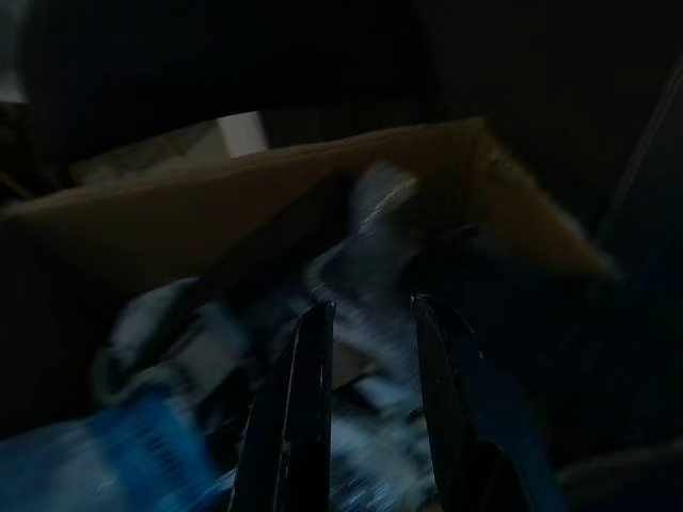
I'd like the distance from the camera to the spot at pixel x=461, y=184.
41.5cm.
Checking: how far is the spot at pixel x=361, y=369 from my camera right now?
26.7cm.
What's the camera's distance to the spot at pixel x=495, y=476?
6.4cm.
What's the camera depth reading for the spot at pixel x=430, y=428?
8.7cm.
How far from the camera would you say the spot at pixel x=274, y=479 is?
6.3cm.
What is the distance between the camera and the spot at pixel x=624, y=171?
44.0cm.
At what distance from the camera does the spot at pixel x=470, y=171 appear?
40.6cm.
